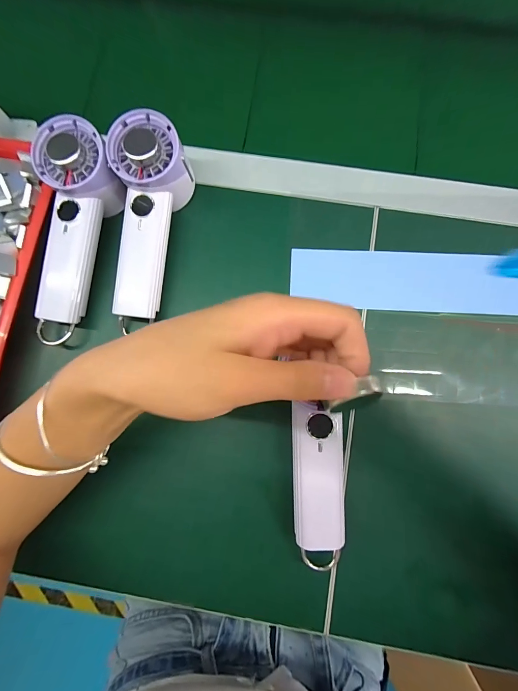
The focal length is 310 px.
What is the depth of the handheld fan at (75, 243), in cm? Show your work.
Endpoints: (63, 113), (69, 339)
Real size ≈ 21.2 cm
Apparent size = √((69 − 63)² + (339 − 113)²) = 226 px
Depth = focal length × real size ÷ apparent size = 310 × 21.2 ÷ 226 = 29.1 cm
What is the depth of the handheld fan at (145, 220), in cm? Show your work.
Endpoints: (145, 109), (152, 322)
Real size ≈ 20.3 cm
Apparent size = √((152 − 145)² + (322 − 109)²) = 213 px
Depth = focal length × real size ÷ apparent size = 310 × 20.3 ÷ 213 = 29.5 cm
